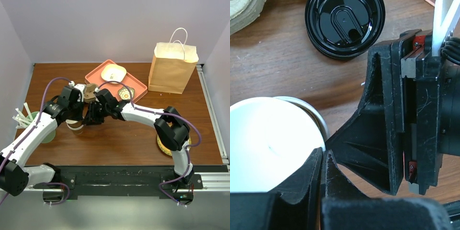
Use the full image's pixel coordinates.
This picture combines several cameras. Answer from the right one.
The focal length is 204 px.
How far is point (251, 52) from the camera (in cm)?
27.0
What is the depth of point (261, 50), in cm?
27.0
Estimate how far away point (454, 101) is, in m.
0.11
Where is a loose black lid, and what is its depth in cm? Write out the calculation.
Pixel: (344, 22)
Edge pixels: (306, 26), (383, 26)
Apparent size = 383 - 306 = 77 px
True size: about 9.0 cm
Distance from the camera = focal length * true size / apparent size = 204 * 9.0 / 77 = 23.8 cm
